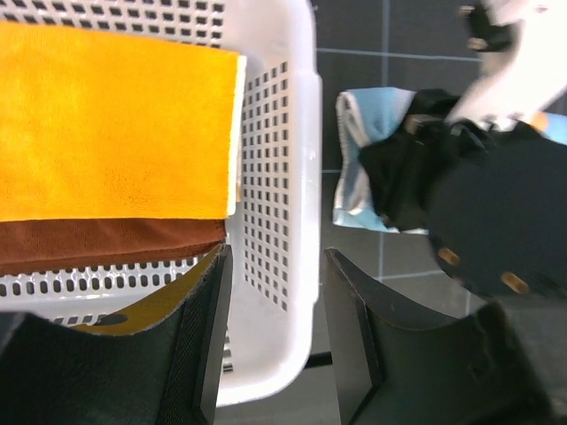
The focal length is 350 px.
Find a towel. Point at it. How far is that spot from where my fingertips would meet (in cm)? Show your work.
Where the fingertips would meet: at (276, 257), depth ~ 14.9 cm
Towel: at (120, 124), depth ~ 23.4 cm
Forward = object depth - fingertip depth = 23.4 - 14.9 = 8.5 cm
Right of the fingertips ~ -10.7 cm
Down from the fingertips ~ -7.9 cm
Distance = sqrt(forward**2 + right**2 + down**2) = sqrt(8.5**2 + (-10.7)**2 + (-7.9)**2) = 15.8 cm
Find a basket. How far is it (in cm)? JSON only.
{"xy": [275, 223], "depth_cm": 23.6}
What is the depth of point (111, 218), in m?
0.25
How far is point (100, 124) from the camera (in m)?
0.23
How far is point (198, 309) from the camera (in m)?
0.09
